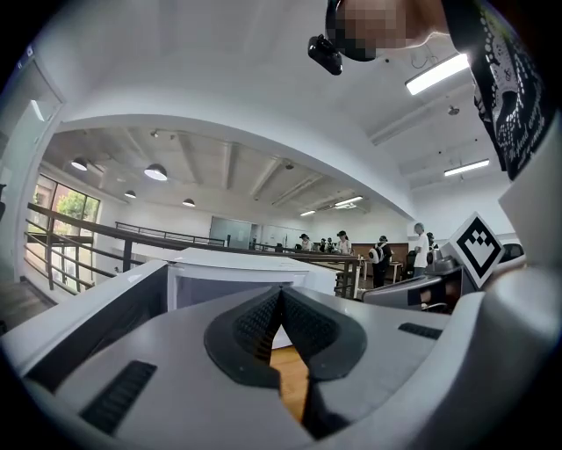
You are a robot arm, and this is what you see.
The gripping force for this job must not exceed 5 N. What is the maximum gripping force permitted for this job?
5 N
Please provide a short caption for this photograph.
Gripper view of a bright indoor workspace
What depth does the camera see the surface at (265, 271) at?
304 millimeters.
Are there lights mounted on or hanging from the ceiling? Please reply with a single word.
Yes
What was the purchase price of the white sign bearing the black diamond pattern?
The price of the sign cannot be determined from the photograph.
